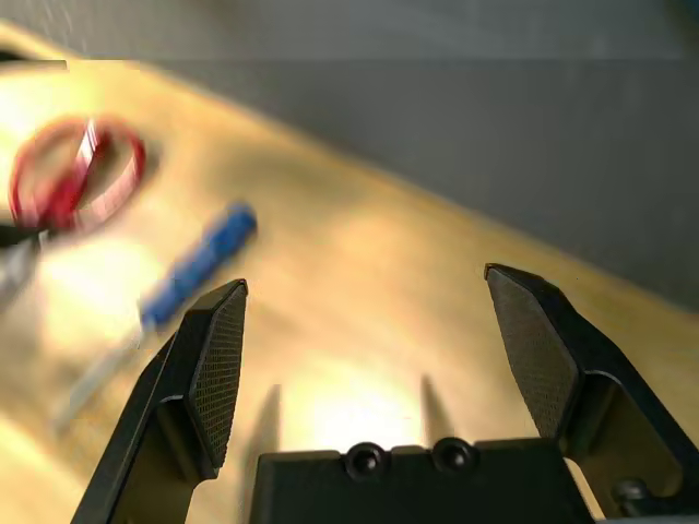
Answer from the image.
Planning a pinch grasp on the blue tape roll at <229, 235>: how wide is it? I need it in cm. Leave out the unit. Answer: 2.0
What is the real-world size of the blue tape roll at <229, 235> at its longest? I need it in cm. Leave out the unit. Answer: 9.6
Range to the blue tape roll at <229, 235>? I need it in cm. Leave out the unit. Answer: 27.2
